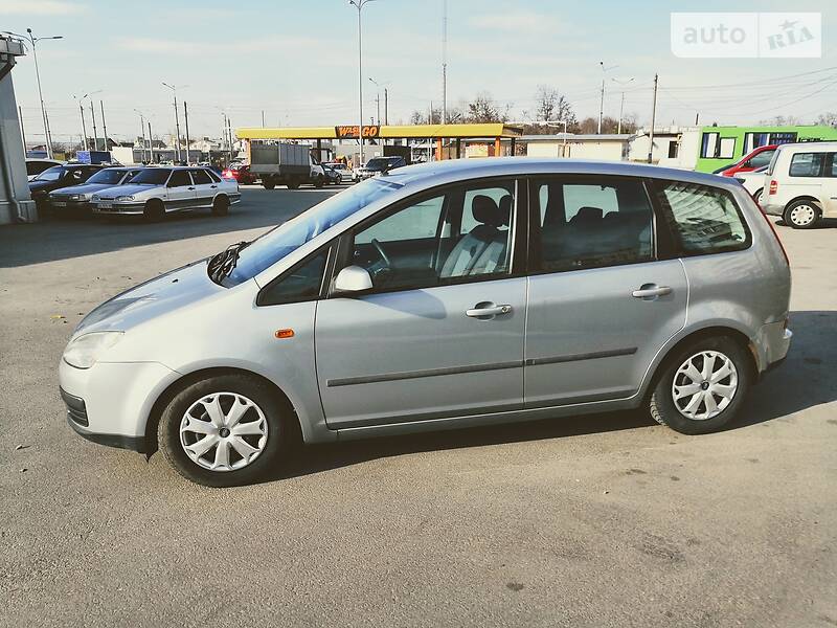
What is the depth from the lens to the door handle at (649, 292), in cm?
345.4
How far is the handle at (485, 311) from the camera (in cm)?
325.1
